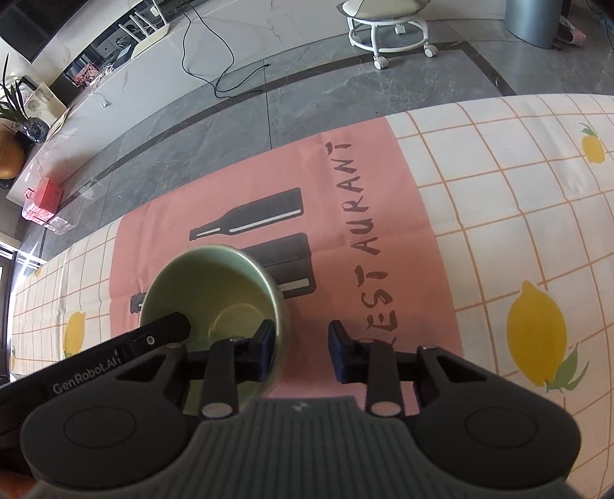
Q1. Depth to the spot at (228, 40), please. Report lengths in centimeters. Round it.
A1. It's roughly 83 centimeters from the lens.

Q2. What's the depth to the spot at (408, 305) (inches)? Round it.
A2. Looks like 6 inches.

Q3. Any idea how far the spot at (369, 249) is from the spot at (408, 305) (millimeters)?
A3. Somewhere around 43 millimeters.

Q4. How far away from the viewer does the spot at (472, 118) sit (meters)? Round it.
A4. About 0.18 meters.

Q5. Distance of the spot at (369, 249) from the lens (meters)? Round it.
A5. Around 0.18 meters.

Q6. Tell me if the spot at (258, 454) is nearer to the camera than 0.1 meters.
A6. yes

